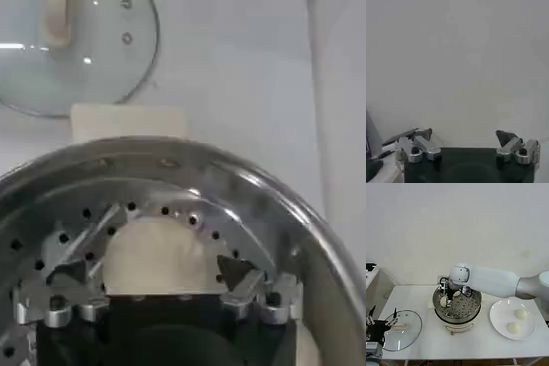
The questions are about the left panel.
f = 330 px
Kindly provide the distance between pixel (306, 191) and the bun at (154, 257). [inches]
The direct distance between pixel (306, 191) and the bun at (154, 257) works out to 13.0in.
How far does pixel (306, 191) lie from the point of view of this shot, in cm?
In this image, the depth of pixel (306, 191) is roughly 50.0cm.
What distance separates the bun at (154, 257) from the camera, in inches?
The depth of the bun at (154, 257) is 9.4in.
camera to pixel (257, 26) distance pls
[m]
The distance from the camera to pixel (257, 26) is 0.552m.
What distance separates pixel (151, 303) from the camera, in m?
Pixel (151, 303) sits 0.130m from the camera.
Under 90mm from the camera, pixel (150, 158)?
No
